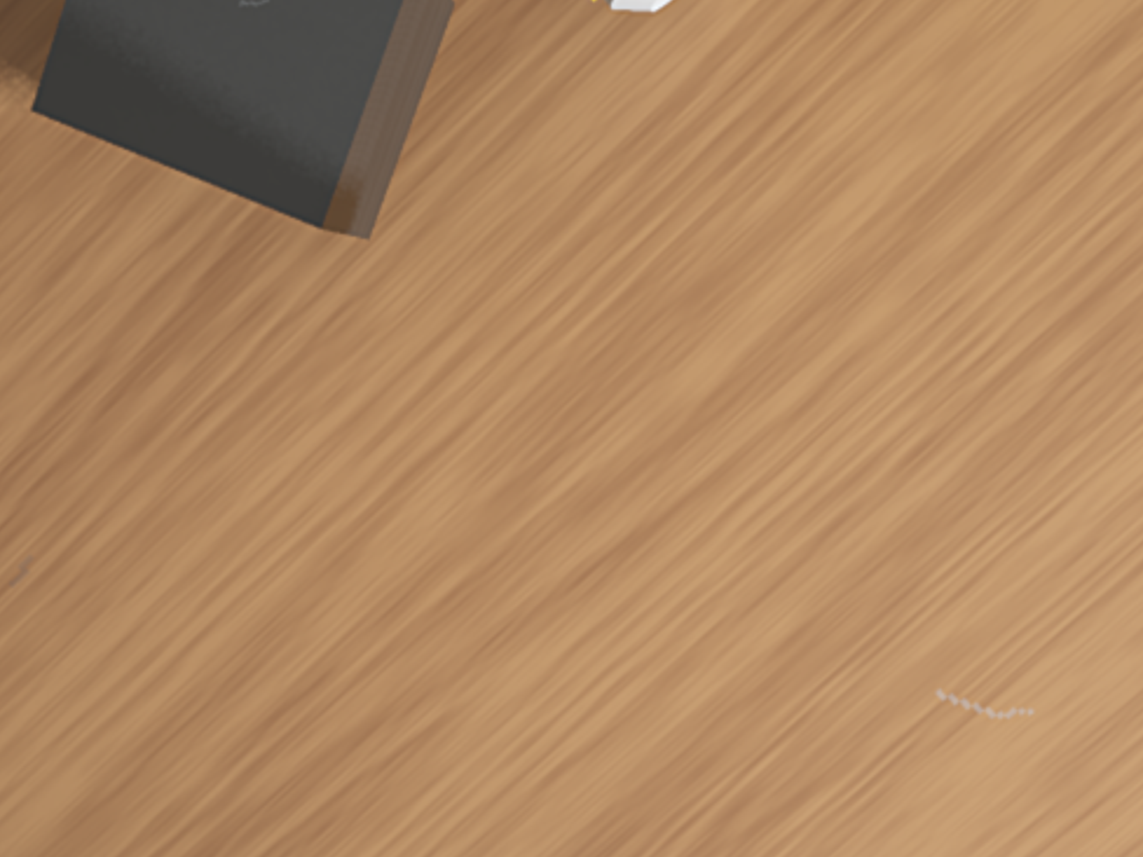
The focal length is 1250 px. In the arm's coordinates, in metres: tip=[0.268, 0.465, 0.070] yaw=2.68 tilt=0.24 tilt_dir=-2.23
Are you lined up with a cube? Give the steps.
Cube: pixel (251, 40)
Where the gripper would land: (529, 611)
Offset right in the image ≈ -0.024 m
Offset up in the image ≈ 0.061 m
Image right, in the arm's axes = (cos(yaw), sin(yaw)) = (cos(2.68), sin(2.68)) = (-0.895, 0.445)
Image up, in the arm's axes = (-sin(yaw), cos(yaw)) = (-0.445, -0.895)
Move = offset right × image right + offset up × image up = -0.024 × (-0.895, 0.445) + 0.061 × (-0.445, -0.895) = (-0.006, -0.065) m
Goal = tip + move = (0.268, 0.465) + (-0.006, -0.065) = (0.262, 0.400) m
Length of the move = √((-0.006)² + (-0.065)²) = 0.065 m
Lined up (within 0.02 m)? 0.065 ≥ 0.02, so no
